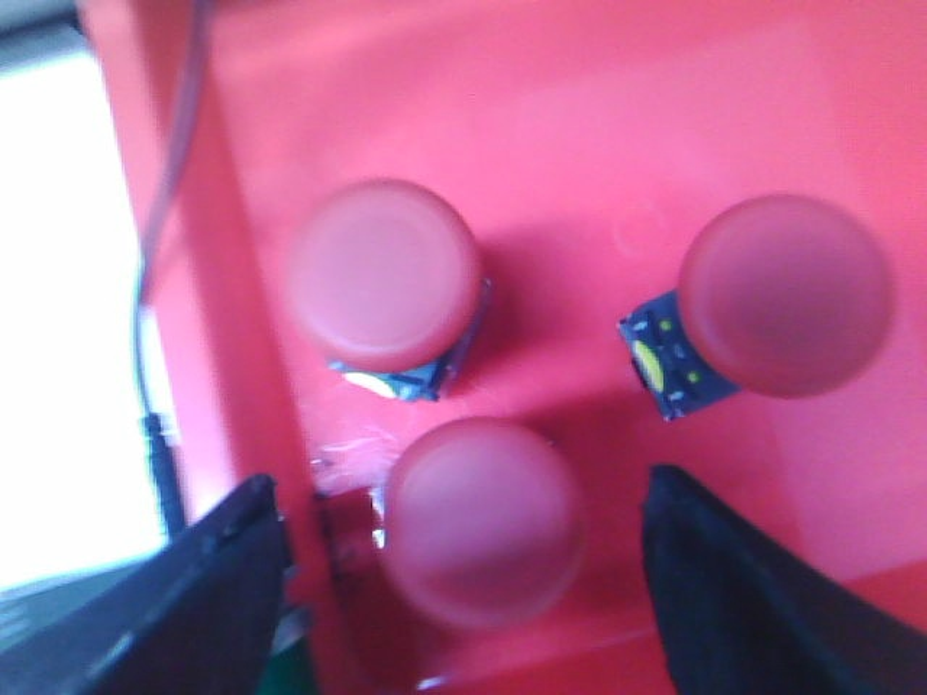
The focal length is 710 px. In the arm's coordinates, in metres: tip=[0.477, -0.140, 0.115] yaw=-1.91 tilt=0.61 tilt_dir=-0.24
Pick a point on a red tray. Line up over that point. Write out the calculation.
Red tray: at (581, 116)
Where the gripper would land: (481, 524)
Gap right in the picture ≈ 0.031 m
Gap up in the picture ≈ 0.120 m
Picture right, in the arm's axes = (cos(yaw), sin(yaw)) = (cos(-1.91), sin(-1.91)) = (-0.333, -0.943)
Picture up, in the arm's axes = (-sin(yaw), cos(yaw)) = (0.943, -0.333)
Move = gap right × picture right + gap up × picture up = 0.031 × (-0.333, -0.943) + 0.120 × (0.943, -0.333) = (0.103, -0.069) m
Target = tip + move = (0.477, -0.140) + (0.103, -0.069) = (0.580, -0.209) m
Length of the move = √(0.103² + (-0.069)²) = 0.124 m
Already lined up (within 0.02 m)? 0.124 ≥ 0.02, so no
